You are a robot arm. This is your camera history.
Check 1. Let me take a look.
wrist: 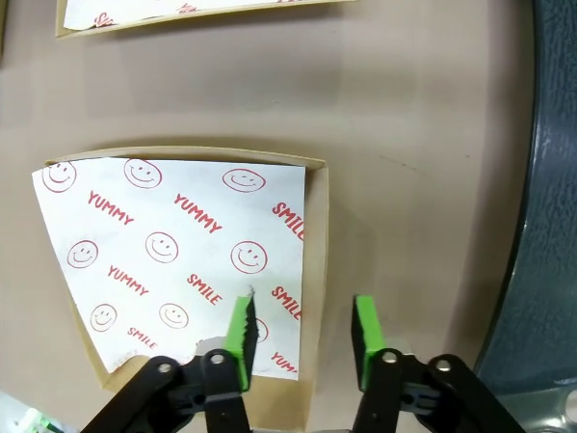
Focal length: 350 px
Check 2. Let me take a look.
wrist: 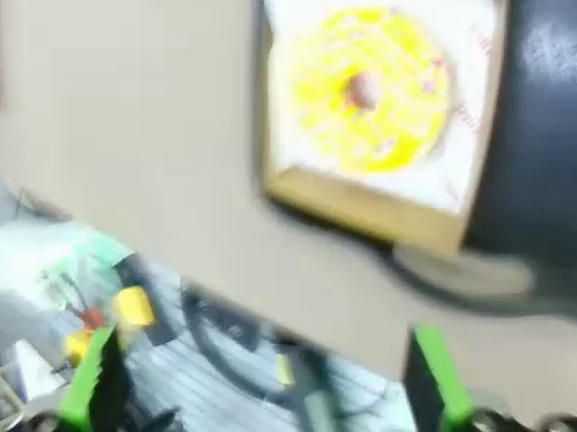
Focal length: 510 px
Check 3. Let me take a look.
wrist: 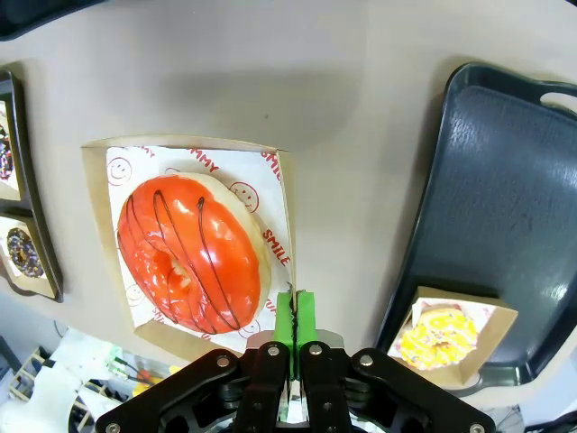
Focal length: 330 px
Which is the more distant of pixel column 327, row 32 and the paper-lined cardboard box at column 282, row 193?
Pixel column 327, row 32 is more distant.

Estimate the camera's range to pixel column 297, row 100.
The camera is 10.5 inches from pixel column 297, row 100.

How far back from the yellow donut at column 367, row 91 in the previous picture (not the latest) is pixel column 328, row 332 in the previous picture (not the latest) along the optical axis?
4.9 inches more distance.

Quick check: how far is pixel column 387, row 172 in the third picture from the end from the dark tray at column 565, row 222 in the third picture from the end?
It comes to 3.9 inches.

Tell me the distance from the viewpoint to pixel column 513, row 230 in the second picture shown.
Estimated at 10.6 inches.

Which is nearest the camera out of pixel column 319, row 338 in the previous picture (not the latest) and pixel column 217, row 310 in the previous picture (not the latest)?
Should be pixel column 319, row 338 in the previous picture (not the latest).

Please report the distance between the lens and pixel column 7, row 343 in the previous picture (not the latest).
137.5 inches from the camera.

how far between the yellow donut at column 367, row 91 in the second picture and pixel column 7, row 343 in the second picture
Around 159.7 inches.

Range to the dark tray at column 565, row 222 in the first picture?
5.3 inches or so.

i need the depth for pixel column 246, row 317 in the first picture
Estimated at 4.9 inches.

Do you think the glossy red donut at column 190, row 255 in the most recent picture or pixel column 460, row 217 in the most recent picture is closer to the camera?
Looks like the glossy red donut at column 190, row 255 in the most recent picture.

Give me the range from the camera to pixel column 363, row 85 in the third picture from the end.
The camera is 5.3 inches from pixel column 363, row 85 in the third picture from the end.

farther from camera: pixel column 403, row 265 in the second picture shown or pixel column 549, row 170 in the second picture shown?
Pixel column 403, row 265 in the second picture shown is the farther one.

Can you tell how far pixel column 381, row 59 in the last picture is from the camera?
About 9.4 inches.

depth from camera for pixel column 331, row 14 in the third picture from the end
It's 5.0 inches away.

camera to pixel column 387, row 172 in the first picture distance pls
5.7 inches, roughly.

